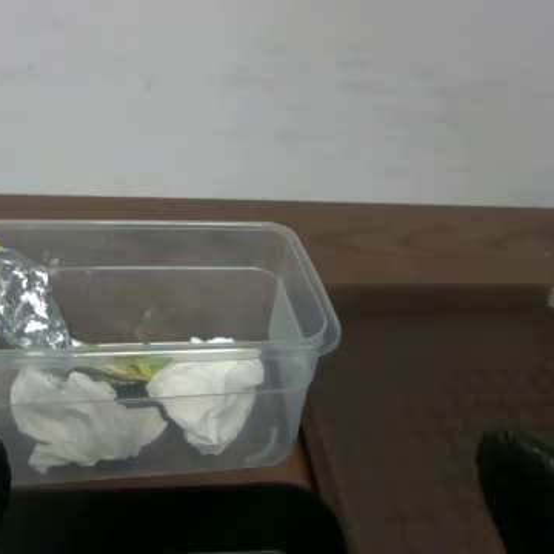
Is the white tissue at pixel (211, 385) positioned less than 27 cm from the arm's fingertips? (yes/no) Yes.
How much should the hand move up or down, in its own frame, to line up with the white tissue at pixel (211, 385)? Down 8.1 cm.
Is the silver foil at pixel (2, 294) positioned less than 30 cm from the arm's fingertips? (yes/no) Yes.
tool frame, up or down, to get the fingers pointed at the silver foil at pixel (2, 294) Down.
